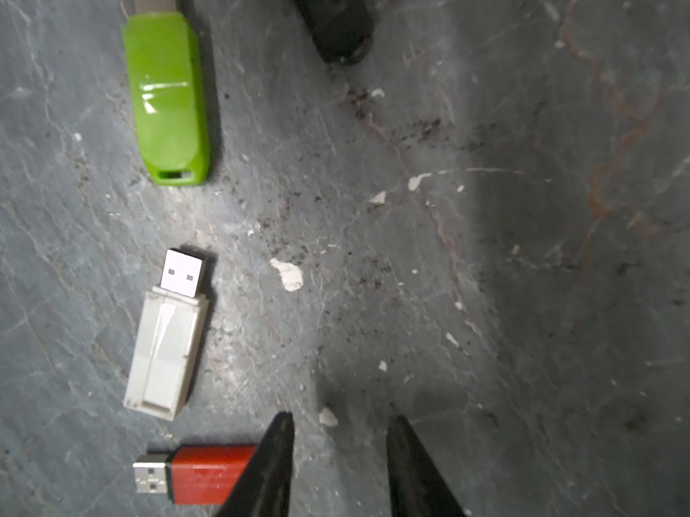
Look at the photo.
Prompt: Taking max over x of the image's centre point and the orange usb drive, which would be picked, the centre or the object?
Response: The centre.

Prompt: Between saying the small white usb drive cover at (x=173, y=314) is on the photo's right and saying it is on the photo's left, which is the mistake, the first or the second?
Response: The first.

